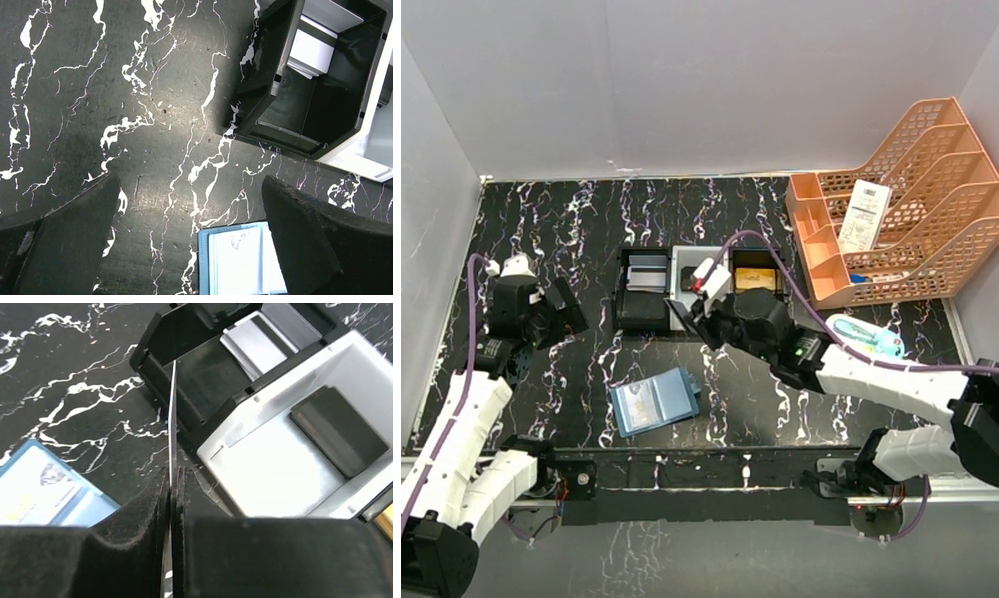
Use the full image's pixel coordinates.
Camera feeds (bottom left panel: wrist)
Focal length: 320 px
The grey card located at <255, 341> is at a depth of 35.4 centimetres.
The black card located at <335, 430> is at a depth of 32.6 centimetres.
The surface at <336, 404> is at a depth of 33.3 centimetres.
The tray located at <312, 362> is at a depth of 27.9 centimetres.
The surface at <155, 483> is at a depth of 11.7 centimetres.
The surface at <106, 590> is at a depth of 4.7 centimetres.
